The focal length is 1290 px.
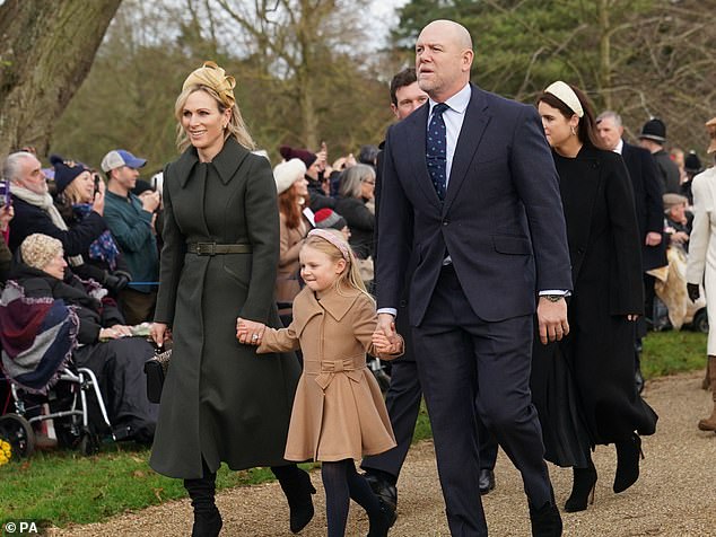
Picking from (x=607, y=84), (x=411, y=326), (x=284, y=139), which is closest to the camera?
(x=411, y=326)

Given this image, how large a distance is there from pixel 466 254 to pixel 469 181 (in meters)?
0.29

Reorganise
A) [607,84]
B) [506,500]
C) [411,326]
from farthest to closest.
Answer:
[607,84] → [506,500] → [411,326]

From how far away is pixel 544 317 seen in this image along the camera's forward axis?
516 centimetres

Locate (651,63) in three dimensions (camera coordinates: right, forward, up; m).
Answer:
(5.35, 23.56, 3.74)

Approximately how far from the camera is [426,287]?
206 inches

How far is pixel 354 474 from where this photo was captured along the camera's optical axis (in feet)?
19.3

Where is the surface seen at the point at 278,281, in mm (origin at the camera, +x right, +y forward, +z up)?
(-569, 9219, -93)

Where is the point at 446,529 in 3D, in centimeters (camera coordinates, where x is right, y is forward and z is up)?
(43, 623, -126)

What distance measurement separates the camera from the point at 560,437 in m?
6.55

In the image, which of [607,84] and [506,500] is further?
[607,84]

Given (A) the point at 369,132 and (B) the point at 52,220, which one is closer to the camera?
(B) the point at 52,220

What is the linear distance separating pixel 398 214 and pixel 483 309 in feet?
2.03

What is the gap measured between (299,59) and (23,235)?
16.8 meters

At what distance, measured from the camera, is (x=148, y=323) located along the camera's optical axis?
10.1 meters

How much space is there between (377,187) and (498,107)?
4.69 feet

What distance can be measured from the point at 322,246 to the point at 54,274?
3.75 metres

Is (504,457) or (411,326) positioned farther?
(504,457)

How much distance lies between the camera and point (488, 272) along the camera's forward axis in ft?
16.8

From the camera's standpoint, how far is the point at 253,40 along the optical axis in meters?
25.5

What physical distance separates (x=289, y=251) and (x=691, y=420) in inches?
128

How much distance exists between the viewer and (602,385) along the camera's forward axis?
672cm

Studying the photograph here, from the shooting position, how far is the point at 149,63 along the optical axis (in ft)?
89.8
